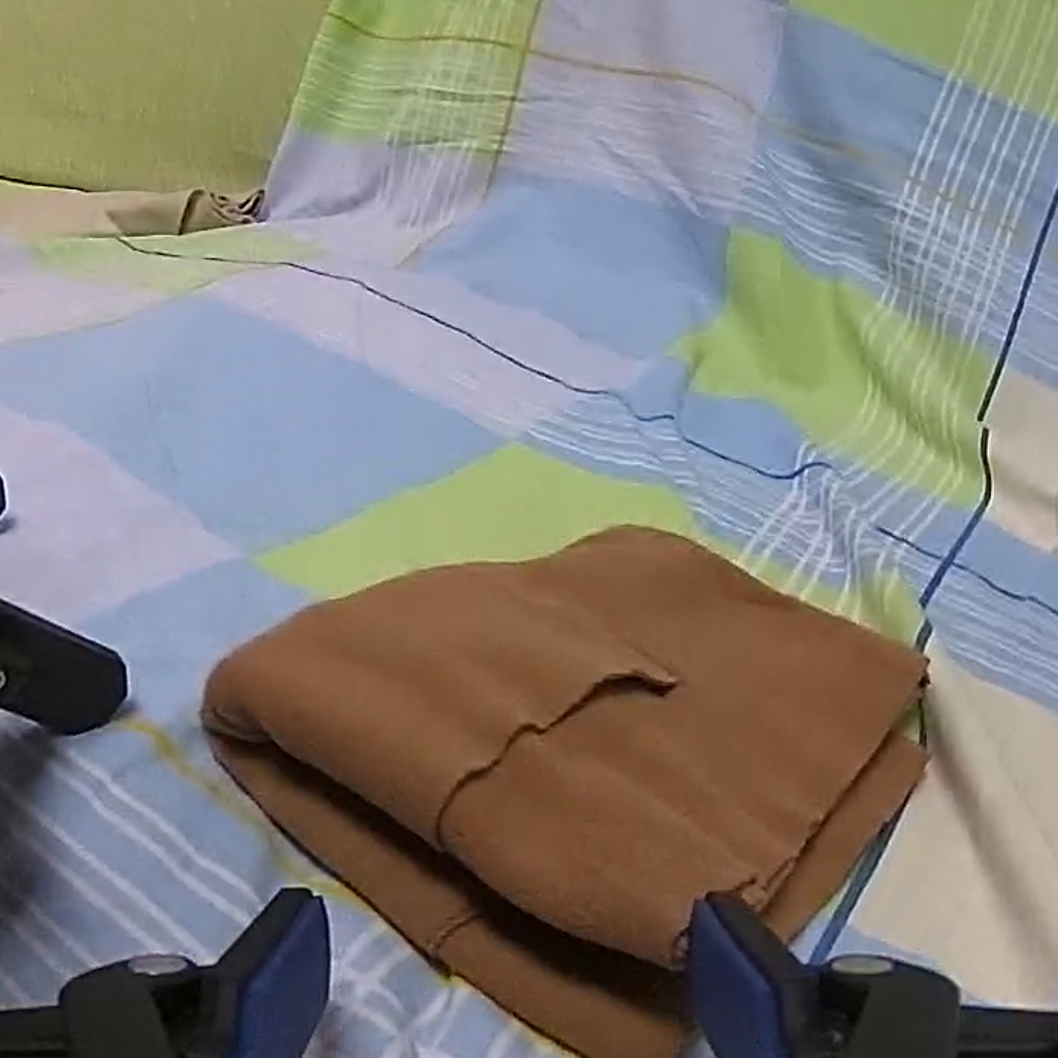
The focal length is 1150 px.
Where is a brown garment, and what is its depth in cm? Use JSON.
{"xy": [541, 754], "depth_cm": 20.9}
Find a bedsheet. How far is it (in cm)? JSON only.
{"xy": [922, 176], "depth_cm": 52.4}
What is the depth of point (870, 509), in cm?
41.3
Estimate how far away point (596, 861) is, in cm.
19.1
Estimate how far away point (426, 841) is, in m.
0.207
